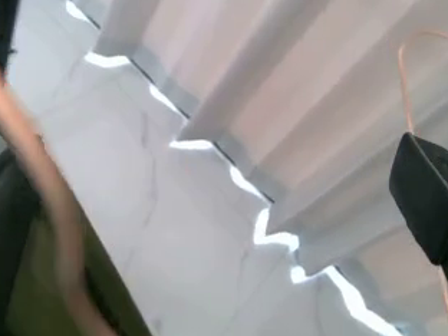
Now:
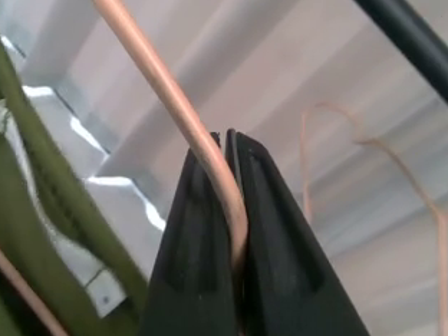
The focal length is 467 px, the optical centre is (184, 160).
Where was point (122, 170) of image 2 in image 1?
[202, 133]
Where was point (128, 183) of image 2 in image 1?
[209, 145]
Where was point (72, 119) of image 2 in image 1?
[150, 87]
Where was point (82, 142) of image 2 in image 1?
[162, 109]
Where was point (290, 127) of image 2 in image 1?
[381, 74]
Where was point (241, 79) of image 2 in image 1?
[324, 28]
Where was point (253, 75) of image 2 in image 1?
[337, 22]
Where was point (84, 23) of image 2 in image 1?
out of view
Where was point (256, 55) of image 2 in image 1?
out of view
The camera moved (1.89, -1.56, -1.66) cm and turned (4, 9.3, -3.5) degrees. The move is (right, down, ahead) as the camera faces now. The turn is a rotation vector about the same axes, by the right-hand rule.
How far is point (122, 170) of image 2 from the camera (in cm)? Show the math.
Same point in image 1: (202, 133)
Lens distortion: small
Corrected for the turn = (202, 133) rotated by (-4, -9.3, 3.5) degrees = (127, 164)
Shift in y = 164 - 170 = -6 px, too small to triangulate
Depth by eye ≈ 152.2 cm
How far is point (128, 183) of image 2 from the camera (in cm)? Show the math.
Same point in image 1: (209, 145)
Lens distortion: small
Corrected for the turn = (209, 145) rotated by (-4, -9.3, 3.5) degrees = (133, 177)
Shift in y = 177 - 183 = -6 px, too small to triangulate
Depth by eye ≈ 156.4 cm
